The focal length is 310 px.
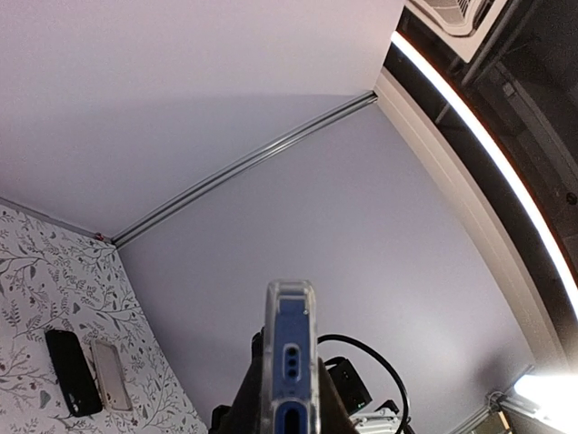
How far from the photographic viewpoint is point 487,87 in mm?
2180

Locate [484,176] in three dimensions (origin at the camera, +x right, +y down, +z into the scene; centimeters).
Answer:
(173.5, -35.7, 236.0)

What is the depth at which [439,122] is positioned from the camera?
244.5 cm

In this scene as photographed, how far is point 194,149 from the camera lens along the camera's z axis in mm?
709

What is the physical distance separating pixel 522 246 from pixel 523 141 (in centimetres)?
91.5

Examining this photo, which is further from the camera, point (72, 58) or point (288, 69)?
point (288, 69)

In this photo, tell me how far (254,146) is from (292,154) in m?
0.123

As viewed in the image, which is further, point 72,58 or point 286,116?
point 286,116

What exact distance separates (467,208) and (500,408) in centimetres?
201.1

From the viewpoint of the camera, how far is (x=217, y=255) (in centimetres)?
84.8

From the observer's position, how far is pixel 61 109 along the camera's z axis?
375 mm

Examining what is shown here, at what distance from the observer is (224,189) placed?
0.896 meters

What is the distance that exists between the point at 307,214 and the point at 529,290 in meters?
2.390

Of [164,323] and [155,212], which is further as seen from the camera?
[155,212]

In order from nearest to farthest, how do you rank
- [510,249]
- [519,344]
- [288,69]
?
1. [288,69]
2. [519,344]
3. [510,249]

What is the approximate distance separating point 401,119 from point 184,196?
7.583 ft

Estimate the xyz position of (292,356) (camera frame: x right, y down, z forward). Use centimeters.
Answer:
(0.1, 3.3, 6.8)

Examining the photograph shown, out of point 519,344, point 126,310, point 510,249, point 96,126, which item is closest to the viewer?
point 96,126

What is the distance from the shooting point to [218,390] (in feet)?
2.460

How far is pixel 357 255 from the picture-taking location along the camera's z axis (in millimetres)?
838

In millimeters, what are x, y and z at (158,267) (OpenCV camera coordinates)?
(-380, 149, 843)

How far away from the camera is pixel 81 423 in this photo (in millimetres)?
330

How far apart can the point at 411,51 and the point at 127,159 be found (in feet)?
7.285
